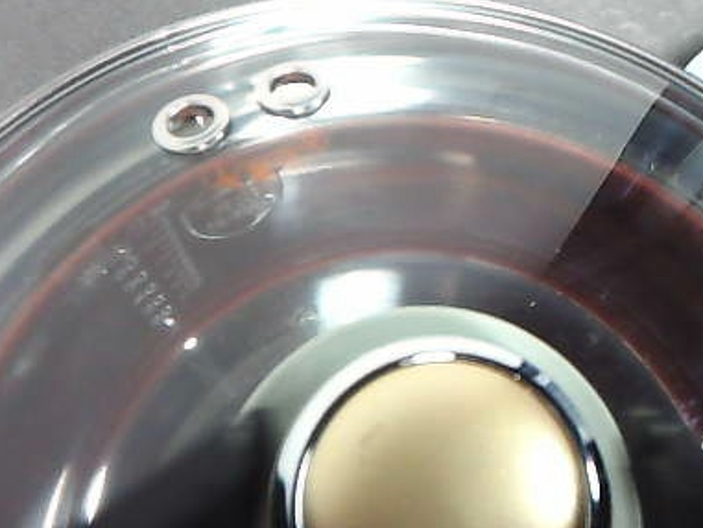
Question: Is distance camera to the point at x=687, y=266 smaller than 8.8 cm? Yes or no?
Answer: No

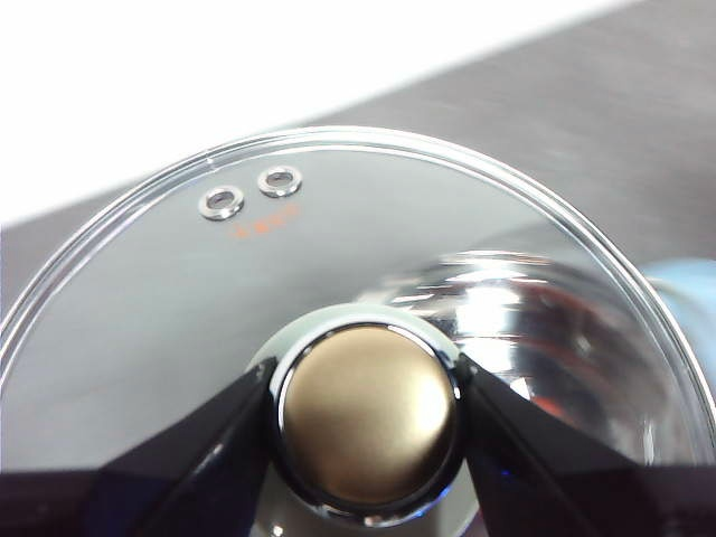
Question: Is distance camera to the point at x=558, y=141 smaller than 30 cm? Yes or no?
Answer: No

